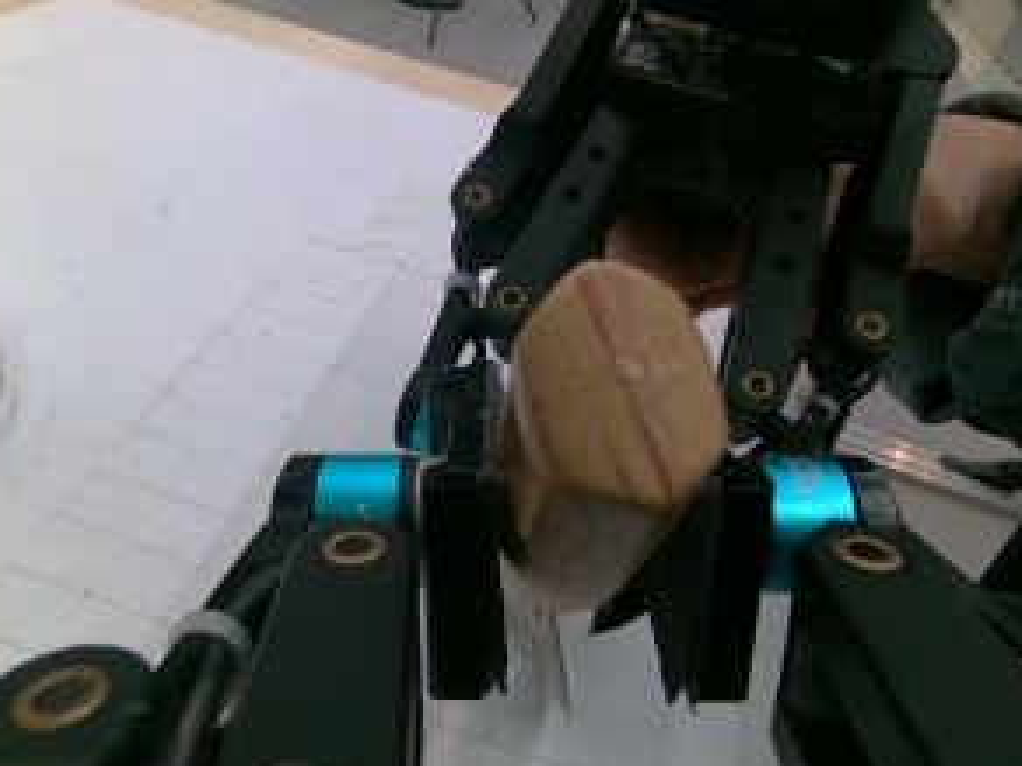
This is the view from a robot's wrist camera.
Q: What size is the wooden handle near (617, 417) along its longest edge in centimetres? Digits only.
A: 3.7
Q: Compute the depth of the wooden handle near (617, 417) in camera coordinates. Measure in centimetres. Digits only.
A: 7.5
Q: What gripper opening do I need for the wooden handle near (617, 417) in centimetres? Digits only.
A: 2.3
